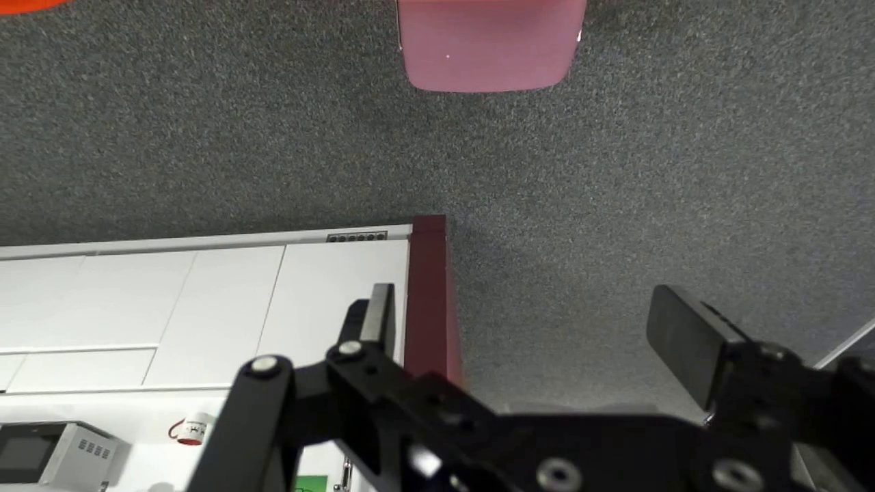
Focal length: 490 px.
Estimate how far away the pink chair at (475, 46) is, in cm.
116.5
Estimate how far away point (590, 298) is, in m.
2.880
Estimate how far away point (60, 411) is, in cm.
200.1
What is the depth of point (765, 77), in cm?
175.5
